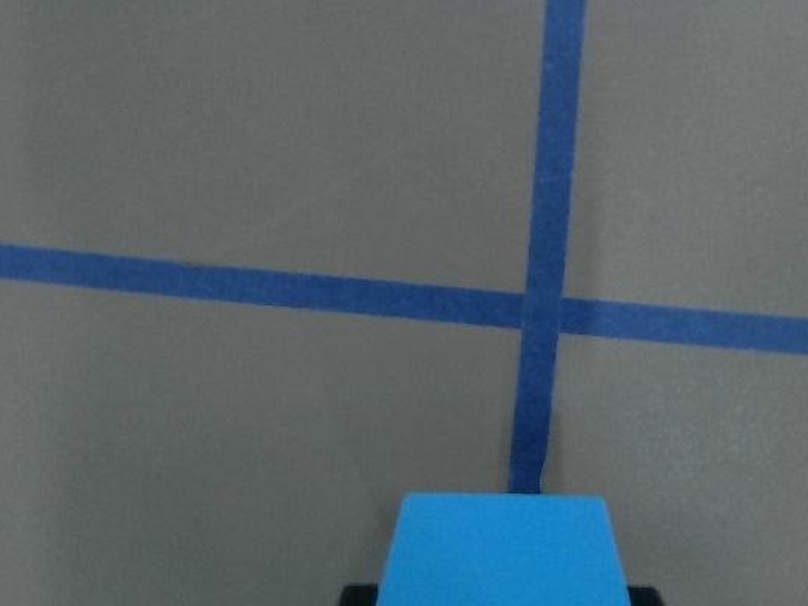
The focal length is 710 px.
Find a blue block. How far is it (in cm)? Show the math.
Pixel: (464, 551)
Endpoints: (390, 549), (616, 549)
Size in the image = 616 - 390 = 226 px
True size ≈ 4.6 cm
Distance = focal length · true size / size in the image = 710 · 4.6 / 226 = 14.5 cm
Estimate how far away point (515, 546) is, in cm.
14.6
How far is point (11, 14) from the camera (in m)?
0.191
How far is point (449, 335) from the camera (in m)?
0.194
